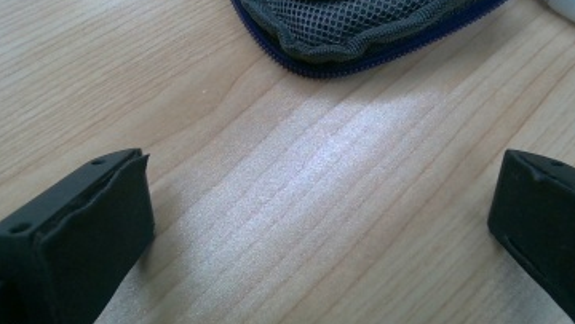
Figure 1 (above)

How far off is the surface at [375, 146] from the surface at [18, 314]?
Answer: 9.1 centimeters.
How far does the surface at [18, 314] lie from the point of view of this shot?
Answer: 5.7 centimeters.
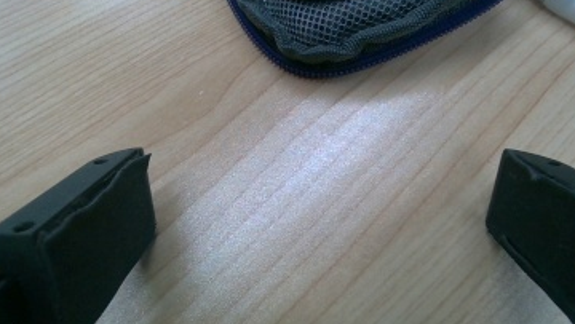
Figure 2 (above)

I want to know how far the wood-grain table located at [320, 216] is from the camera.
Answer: 9.8 centimeters.
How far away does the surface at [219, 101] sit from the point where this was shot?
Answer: 11.4 centimeters.
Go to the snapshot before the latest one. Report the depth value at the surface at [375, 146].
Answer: 10.6 centimeters.
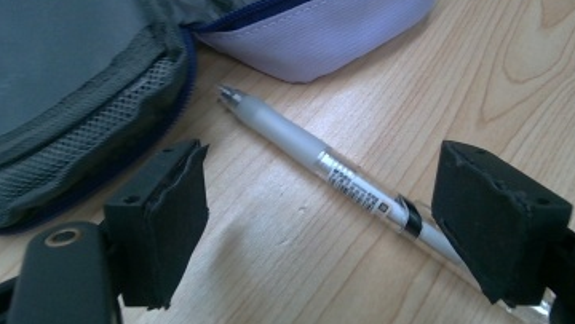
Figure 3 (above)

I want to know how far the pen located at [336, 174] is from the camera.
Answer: 12.3 centimeters.
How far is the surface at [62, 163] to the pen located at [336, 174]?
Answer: 9.2 centimeters.
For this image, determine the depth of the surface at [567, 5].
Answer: 17.2 centimeters.
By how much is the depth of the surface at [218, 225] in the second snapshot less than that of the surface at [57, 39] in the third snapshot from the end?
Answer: 2.7 centimeters.
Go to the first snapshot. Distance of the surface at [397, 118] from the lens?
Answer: 11.0 centimeters.
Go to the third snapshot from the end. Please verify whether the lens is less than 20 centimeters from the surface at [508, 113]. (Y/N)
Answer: Y.
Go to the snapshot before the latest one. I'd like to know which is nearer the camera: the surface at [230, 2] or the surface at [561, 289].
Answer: The surface at [561, 289].
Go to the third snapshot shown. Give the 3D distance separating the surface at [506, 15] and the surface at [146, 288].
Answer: 19.7 centimeters.
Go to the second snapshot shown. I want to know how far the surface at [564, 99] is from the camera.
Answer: 11.2 centimeters.
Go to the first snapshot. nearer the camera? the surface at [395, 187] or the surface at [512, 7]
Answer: The surface at [395, 187].
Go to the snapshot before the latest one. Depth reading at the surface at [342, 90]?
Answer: 11.5 centimeters.
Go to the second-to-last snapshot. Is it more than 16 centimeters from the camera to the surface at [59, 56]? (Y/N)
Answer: N.
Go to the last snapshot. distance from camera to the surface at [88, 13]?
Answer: 13.2 centimeters.
